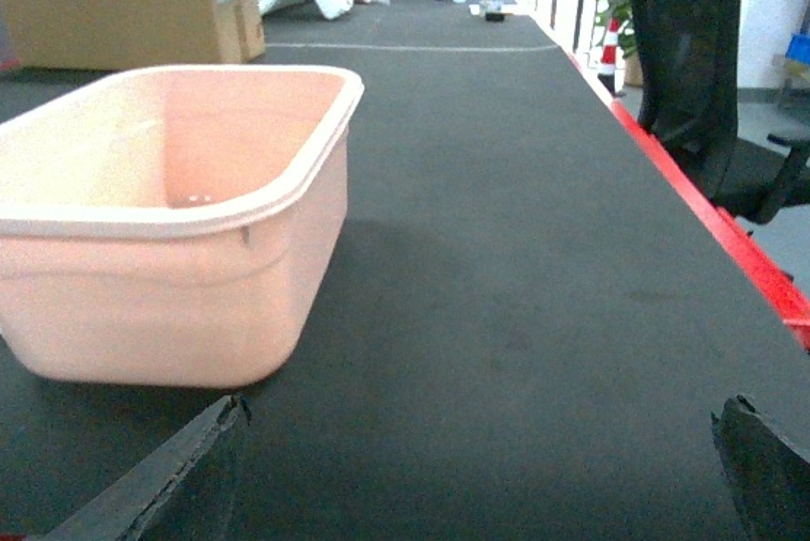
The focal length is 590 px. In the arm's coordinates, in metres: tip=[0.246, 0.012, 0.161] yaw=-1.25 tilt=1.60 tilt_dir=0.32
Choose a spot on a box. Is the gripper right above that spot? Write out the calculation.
Box: at (155, 270)
Spot straight below the gripper: below the image
Gap right in the image ≈ -0.158 m
Gap up in the image ≈ 0.203 m
Image right, in the arm's axes = (cos(yaw), sin(yaw)) = (cos(-1.25), sin(-1.25)) = (0.315, -0.949)
Image up, in the arm's axes = (-sin(yaw), cos(yaw)) = (0.949, 0.315)
Move = gap right × image right + gap up × image up = -0.158 × (0.315, -0.949) + 0.203 × (0.949, 0.315) = (0.143, 0.214) m
Goal = tip + move = (0.246, 0.012) + (0.143, 0.214) = (0.389, 0.226) m
Length of the move = √(0.143² + 0.214²) = 0.257 m
Lined up (within 0.02 m)? 0.257 ≥ 0.02, so no
